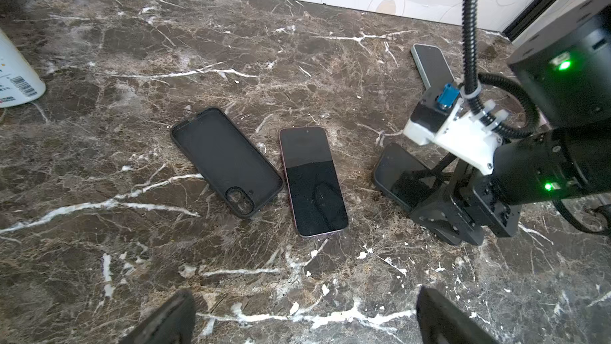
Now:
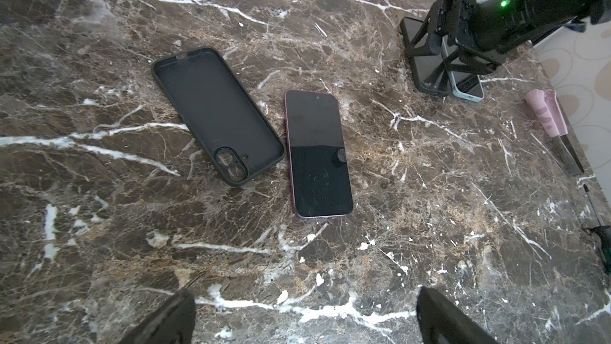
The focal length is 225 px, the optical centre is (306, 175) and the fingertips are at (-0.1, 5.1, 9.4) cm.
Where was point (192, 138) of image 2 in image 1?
[206, 184]
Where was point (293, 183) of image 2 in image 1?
[293, 208]
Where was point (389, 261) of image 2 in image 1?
[387, 266]
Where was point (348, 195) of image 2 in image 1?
[343, 211]
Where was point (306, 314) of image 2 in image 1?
[316, 321]
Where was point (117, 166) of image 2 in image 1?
[151, 216]
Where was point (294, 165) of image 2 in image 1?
[292, 192]
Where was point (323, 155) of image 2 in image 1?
[317, 180]
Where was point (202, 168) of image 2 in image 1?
[217, 207]
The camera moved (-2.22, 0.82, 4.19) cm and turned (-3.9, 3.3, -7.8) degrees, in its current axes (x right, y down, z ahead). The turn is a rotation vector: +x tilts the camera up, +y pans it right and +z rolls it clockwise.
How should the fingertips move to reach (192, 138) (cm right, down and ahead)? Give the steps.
Match in image 1: (206, 184)
Lens distortion: small, but non-square pixels can throw off triangulation
Estimated depth ≈ 22.6 cm
Right of the camera ≈ -11.5 cm
Down from the camera ≈ -3.5 cm
Offset = (right, down, depth) - fingertips = (-11.5, -3.5, 22.6) - (-0.1, 5.1, 9.4) = (-11.4, -8.6, 13.2) cm
Is that point where the fingertips would close? no
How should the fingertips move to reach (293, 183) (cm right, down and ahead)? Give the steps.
Match in image 1: (293, 208)
Lens distortion: small
Without the rotation = (293, 208) rotated by (3.9, -3.3, 7.8) degrees = (277, 190)
Disparity in x = 277 - 293 = -16 px
Pixels from centre = 277 - 306 = -29 px
Depth = (focal length × move right - pixels from centre × move ahead) / disparity = (225 × (-2.22) - (-29) × 4.19) / (-16) = (-499.5 - (-121.51)) / (-16) = -377.99 / (-16) = 23.6 cm
Right of the camera ≈ -1.3 cm
Down from the camera ≈ 0.7 cm
Offset = (right, down, depth) - fingertips = (-1.3, 0.7, 23.6) - (-0.1, 5.1, 9.4) = (-1.2, -4.4, 14.2) cm
Is that point where the fingertips would close? no
